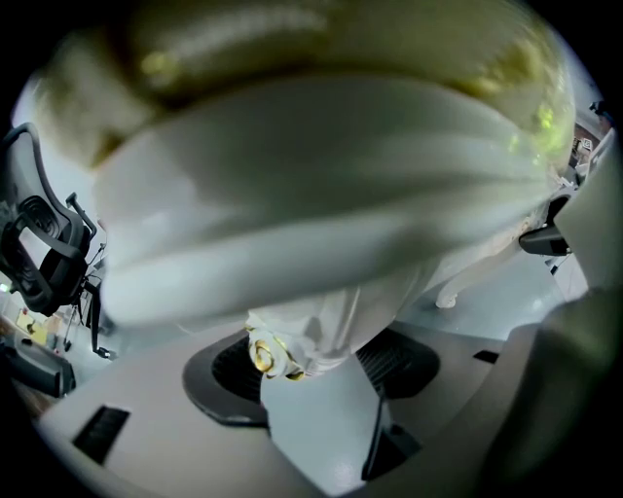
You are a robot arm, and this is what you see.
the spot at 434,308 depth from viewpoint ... 32.1 cm
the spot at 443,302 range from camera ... 31.2 cm
